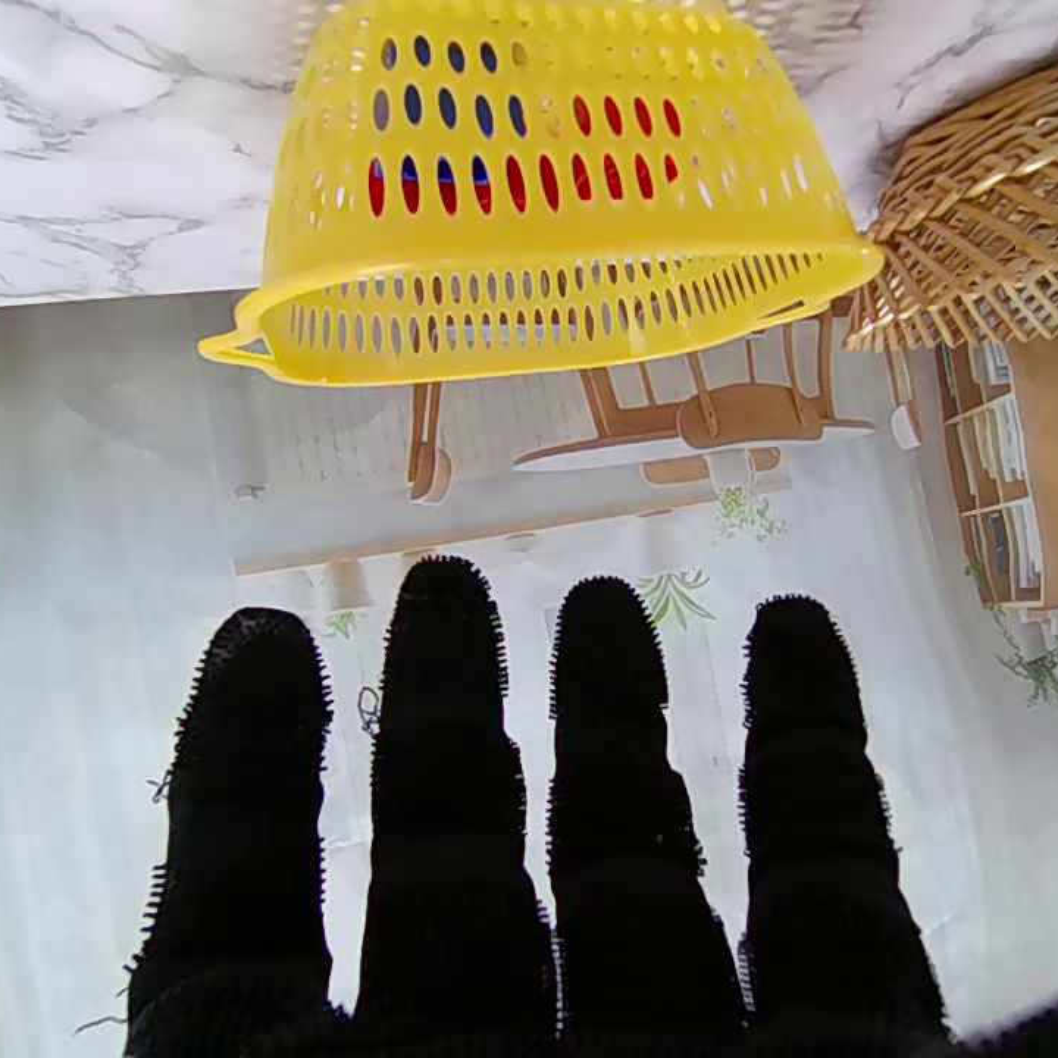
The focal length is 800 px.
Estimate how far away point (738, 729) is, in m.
0.73
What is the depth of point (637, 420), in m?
0.73
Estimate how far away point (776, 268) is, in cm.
25.8
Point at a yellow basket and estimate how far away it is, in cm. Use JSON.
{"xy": [563, 203], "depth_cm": 16.3}
